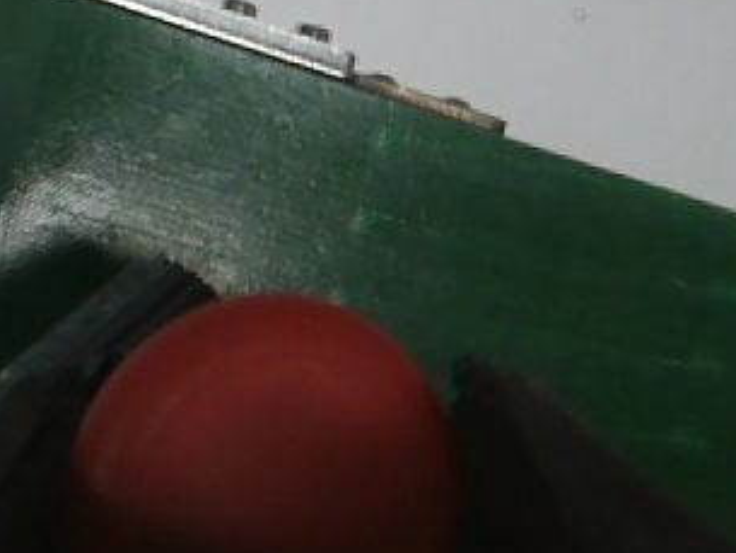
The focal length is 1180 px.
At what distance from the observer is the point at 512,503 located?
0.107 meters

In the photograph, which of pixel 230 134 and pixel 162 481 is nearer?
pixel 162 481

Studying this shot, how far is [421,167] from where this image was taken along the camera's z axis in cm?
21.9

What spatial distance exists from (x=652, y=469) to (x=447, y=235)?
6.2 centimetres

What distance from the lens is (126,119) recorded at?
0.200 meters

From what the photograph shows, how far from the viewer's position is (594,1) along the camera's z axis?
30.6 centimetres

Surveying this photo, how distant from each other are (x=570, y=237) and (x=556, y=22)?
9.3cm

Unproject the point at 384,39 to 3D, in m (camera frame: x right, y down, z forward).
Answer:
(0.004, -0.058, 0.287)

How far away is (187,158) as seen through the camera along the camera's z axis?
0.204 metres

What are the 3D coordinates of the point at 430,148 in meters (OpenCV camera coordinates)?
(0.012, -0.024, 0.219)

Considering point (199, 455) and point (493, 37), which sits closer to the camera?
point (199, 455)

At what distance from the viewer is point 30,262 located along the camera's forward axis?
196 millimetres

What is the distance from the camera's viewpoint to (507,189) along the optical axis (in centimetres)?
22.5

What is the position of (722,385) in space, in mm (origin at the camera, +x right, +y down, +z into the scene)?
(69, 21, 242)

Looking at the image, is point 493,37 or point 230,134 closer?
point 230,134

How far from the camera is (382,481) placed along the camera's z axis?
0.369 feet

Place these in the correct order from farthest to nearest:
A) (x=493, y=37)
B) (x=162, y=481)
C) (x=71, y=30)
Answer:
(x=493, y=37) → (x=71, y=30) → (x=162, y=481)

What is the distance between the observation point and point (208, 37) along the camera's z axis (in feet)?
0.665

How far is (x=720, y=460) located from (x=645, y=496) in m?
0.154

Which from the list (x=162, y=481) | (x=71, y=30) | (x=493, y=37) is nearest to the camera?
(x=162, y=481)

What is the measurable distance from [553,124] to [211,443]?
0.210 meters
